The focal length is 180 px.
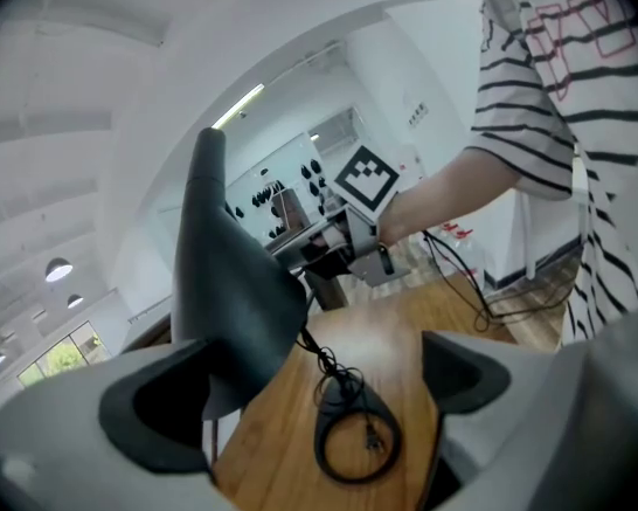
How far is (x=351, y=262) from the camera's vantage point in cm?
21.7

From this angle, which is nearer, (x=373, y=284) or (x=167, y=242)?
(x=373, y=284)

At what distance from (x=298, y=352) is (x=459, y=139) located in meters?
1.60

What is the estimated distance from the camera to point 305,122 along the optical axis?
269.3 centimetres

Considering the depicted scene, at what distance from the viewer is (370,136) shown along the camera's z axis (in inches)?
100.22

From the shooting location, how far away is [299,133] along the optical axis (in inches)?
110.16

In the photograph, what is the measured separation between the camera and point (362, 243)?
0.603 ft

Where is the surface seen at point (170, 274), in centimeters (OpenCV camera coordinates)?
(-252.0, 33.1, 242.9)

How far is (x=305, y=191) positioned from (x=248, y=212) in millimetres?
1436

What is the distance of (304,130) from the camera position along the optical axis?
2.76m

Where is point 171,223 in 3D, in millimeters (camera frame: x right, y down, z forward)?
(-2841, -600, 2742)

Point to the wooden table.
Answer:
(271, 470)

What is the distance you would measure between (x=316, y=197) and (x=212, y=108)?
2376 millimetres

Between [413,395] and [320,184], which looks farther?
[320,184]

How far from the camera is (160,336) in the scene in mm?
310

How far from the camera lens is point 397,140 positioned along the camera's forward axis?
230.6 centimetres

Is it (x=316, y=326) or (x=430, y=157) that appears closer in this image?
(x=316, y=326)

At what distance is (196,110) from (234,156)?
241.5 cm
